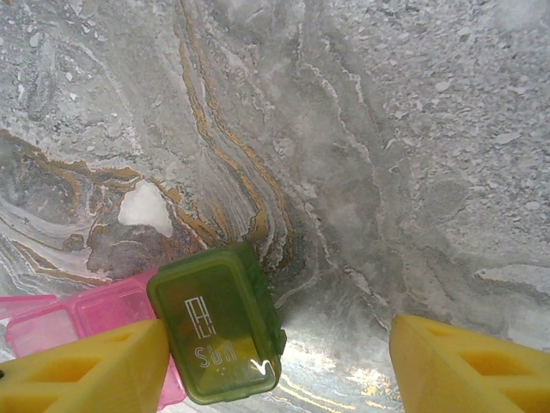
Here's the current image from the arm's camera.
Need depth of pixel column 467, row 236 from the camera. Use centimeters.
9.9 cm.
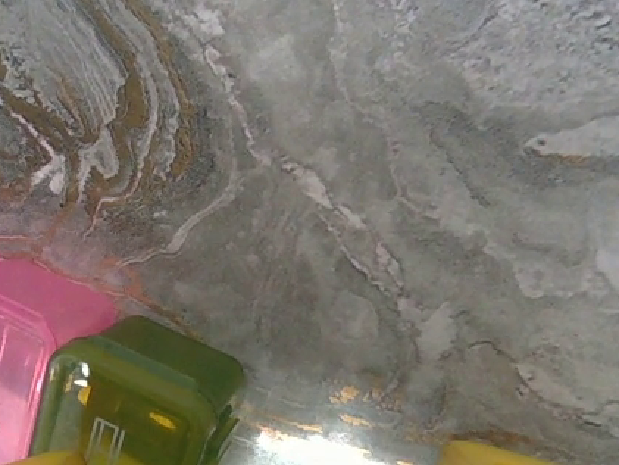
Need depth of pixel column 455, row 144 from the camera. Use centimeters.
9.3 cm.
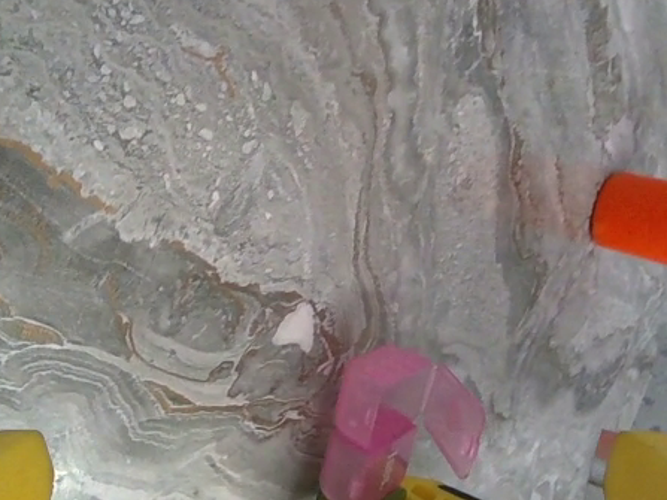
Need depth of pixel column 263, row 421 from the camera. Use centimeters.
21.6 cm.
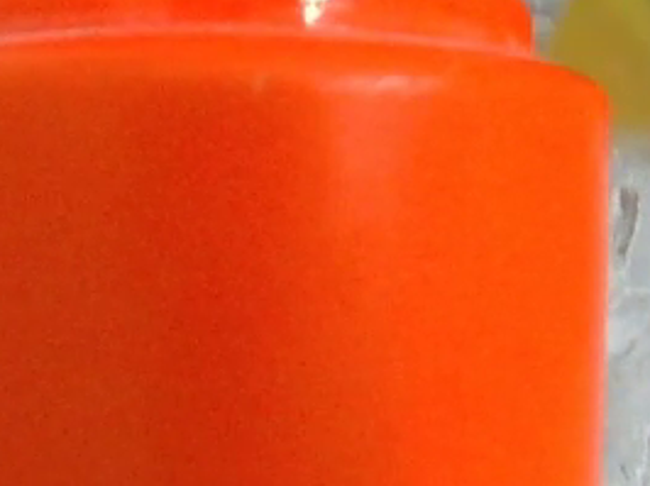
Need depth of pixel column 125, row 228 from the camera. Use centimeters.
4.9 cm.
